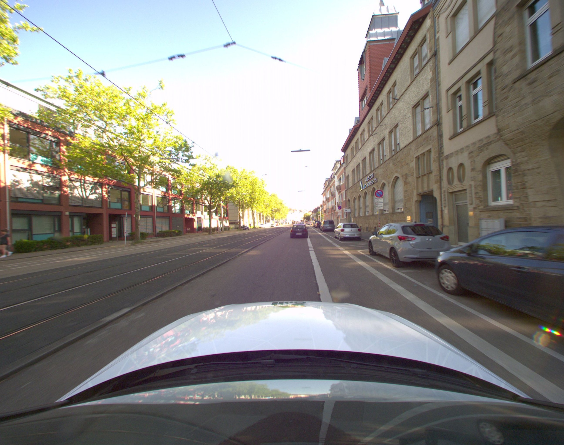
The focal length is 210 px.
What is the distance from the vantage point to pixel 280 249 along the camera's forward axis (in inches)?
473

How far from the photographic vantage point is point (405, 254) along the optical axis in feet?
21.6

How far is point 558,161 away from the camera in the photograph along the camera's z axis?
5963mm

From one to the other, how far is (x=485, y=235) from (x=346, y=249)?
26.3ft

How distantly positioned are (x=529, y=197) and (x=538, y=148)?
1.52 m

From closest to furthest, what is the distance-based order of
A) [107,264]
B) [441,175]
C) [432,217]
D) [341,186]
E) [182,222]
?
[107,264], [441,175], [432,217], [182,222], [341,186]

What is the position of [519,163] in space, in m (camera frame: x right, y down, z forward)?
(7.45, -1.81, 6.72)

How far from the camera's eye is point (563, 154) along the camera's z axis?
583 cm

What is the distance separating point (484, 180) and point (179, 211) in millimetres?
38634

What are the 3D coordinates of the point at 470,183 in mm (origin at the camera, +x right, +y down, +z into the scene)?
(8198, -1647, 9367)

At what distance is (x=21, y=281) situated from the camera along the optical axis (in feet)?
19.8

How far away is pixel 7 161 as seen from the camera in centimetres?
1519

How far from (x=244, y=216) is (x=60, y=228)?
55802 millimetres

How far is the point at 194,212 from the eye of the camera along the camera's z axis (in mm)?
41284

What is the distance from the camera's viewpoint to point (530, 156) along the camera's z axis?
6371mm

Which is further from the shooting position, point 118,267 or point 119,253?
point 119,253

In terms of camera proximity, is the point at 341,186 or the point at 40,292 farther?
the point at 341,186

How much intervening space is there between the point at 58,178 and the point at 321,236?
79.9 ft

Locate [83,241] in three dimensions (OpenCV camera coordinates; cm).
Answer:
(-1909, 186, 1984)

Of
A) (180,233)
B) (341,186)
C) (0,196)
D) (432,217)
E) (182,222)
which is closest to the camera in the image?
(432,217)

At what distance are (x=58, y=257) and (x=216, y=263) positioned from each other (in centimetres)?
1317

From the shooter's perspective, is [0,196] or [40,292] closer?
[40,292]

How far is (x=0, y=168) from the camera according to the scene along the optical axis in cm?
1495
